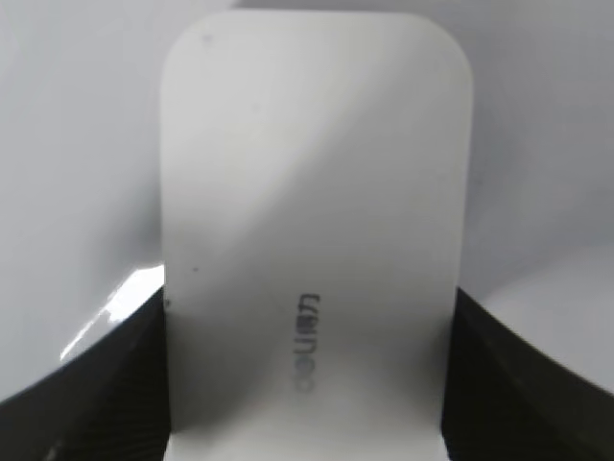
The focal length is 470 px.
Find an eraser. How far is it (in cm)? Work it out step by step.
Pixel: (313, 240)
Edges: (162, 234), (461, 234)
Span in pixels = 461 - 162 = 299 px
Physical span: about 5.9 cm
Distance = focal length * physical span / span in pixels = 470 * 5.9 / 299 = 9.3 cm
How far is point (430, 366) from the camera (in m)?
0.100
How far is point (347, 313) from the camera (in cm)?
9.6
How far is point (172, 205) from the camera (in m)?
0.092
